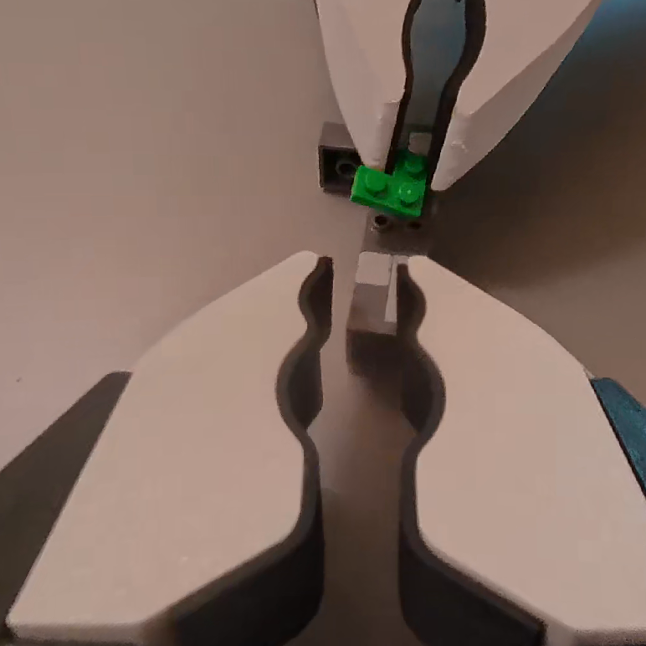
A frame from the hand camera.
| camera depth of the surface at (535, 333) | 10.2 centimetres |
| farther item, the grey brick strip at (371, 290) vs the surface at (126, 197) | The surface at (126, 197) |
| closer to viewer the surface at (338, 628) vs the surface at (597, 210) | The surface at (338, 628) |
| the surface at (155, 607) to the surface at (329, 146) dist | 14.0 centimetres |
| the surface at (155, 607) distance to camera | 6.6 centimetres |
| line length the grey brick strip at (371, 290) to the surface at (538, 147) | 8.8 centimetres |
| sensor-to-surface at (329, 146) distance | 18.3 centimetres |
